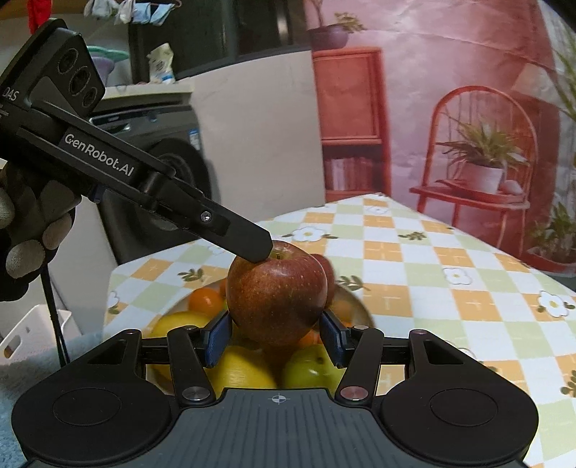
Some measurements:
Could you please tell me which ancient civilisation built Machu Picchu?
The Inca
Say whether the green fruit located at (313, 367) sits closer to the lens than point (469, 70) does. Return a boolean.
True
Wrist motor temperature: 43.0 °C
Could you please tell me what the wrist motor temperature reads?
The wrist motor temperature reads 43.0 °C.
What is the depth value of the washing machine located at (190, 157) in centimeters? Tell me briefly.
Roughly 109.0 centimetres from the viewpoint.
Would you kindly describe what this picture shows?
A black robot gripper is at a reddish fruit above a bowl of mixed fruit on a table with a flowered checked cloth, with a game controller in front and a chair, plants and a washing machine in the background.
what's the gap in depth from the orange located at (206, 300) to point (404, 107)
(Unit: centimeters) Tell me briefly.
Approximately 37.6 centimetres.
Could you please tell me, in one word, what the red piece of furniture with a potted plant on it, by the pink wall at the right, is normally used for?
Sitting
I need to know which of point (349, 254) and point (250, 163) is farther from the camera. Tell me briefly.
Point (250, 163).
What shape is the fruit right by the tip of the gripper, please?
Round, roughly a sphere
